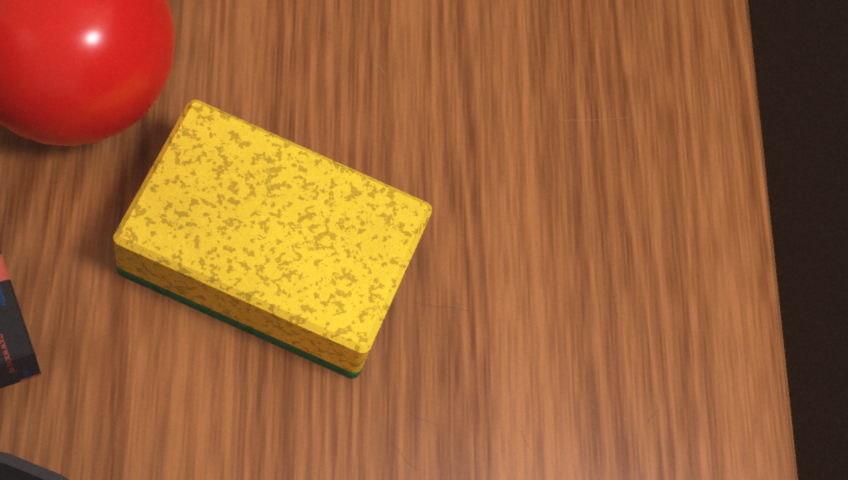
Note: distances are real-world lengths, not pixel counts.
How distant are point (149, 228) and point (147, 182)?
1.6 centimetres

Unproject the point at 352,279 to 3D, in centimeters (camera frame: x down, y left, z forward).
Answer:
(1.2, 2.2, 43.8)

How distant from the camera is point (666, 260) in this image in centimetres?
49.3

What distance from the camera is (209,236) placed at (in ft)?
1.428

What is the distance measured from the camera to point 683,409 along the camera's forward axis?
0.473m

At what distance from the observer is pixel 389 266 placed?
0.441m

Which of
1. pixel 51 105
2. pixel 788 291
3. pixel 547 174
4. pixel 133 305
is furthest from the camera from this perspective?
pixel 788 291

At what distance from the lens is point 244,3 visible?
0.504 metres

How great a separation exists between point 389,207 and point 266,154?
0.043 meters

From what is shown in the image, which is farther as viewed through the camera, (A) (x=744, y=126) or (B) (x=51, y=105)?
(A) (x=744, y=126)

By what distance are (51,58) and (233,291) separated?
0.293 feet

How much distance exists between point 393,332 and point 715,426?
0.374ft

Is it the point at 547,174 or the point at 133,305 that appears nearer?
the point at 133,305

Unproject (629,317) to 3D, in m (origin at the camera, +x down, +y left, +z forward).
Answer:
(0.027, -0.071, 0.482)

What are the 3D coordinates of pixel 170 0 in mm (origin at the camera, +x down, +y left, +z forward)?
(-86, 91, 500)

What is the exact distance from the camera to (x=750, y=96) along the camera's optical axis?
20.67 inches

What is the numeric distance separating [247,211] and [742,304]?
17.9cm

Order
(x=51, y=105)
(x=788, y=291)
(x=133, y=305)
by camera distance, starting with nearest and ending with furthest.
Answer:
(x=51, y=105) < (x=133, y=305) < (x=788, y=291)

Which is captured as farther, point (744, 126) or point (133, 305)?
point (744, 126)

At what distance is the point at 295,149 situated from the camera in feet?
1.481

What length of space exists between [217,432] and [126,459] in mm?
29

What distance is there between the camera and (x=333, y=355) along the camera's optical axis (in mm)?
443

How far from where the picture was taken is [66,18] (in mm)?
420
